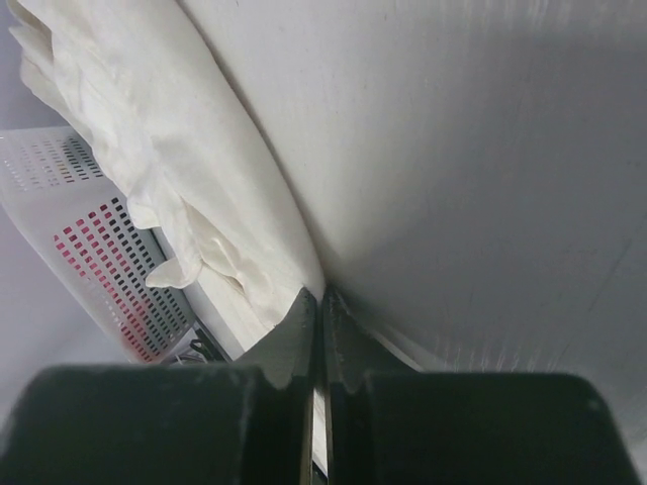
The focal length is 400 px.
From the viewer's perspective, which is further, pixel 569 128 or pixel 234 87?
pixel 234 87

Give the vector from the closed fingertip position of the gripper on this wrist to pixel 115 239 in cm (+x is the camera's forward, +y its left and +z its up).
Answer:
(29.0, 23.3, 2.6)

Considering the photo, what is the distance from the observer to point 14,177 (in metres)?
0.398

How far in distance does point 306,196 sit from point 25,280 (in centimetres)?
69.9

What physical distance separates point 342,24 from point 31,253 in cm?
72.1

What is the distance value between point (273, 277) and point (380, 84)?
0.104m

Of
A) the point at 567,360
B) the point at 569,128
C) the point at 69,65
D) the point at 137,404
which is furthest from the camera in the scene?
the point at 69,65

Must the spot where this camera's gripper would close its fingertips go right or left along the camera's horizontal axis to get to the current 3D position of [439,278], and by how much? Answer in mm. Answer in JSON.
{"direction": "right", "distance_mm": 28}

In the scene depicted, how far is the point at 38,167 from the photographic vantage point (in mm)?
417

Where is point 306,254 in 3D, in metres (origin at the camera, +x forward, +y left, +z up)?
(0.138, 0.006, -0.002)

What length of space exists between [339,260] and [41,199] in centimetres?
37.5

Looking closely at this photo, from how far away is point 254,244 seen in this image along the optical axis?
0.153 metres

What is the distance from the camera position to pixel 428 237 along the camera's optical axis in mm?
88

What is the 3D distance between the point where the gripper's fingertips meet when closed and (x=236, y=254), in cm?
5.5

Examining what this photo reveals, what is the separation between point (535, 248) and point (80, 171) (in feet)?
1.556

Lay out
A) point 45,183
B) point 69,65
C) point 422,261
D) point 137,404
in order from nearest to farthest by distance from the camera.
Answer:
point 137,404, point 422,261, point 69,65, point 45,183

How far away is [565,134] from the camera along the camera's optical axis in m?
0.053

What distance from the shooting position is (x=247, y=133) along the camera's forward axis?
0.129m

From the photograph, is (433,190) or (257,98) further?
(257,98)

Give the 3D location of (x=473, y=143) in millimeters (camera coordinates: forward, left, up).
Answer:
(65, -25, 17)

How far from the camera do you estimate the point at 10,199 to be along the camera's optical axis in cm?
36.9

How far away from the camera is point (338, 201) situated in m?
0.112

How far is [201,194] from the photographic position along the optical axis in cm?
16.2

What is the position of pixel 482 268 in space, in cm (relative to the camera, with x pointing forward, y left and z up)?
(7.9, -3.2, -0.4)

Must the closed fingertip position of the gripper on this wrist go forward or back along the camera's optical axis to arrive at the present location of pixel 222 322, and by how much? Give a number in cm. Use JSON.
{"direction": "forward", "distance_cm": 26.1}

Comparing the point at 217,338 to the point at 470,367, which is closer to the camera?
the point at 470,367
